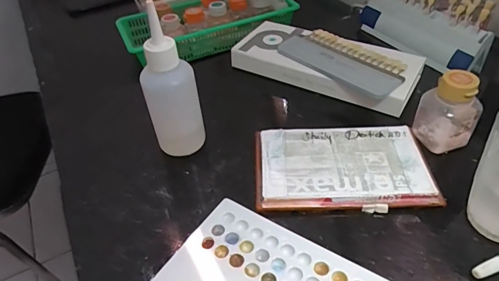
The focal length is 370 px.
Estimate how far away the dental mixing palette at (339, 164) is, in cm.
33.5
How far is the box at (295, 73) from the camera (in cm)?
45.3
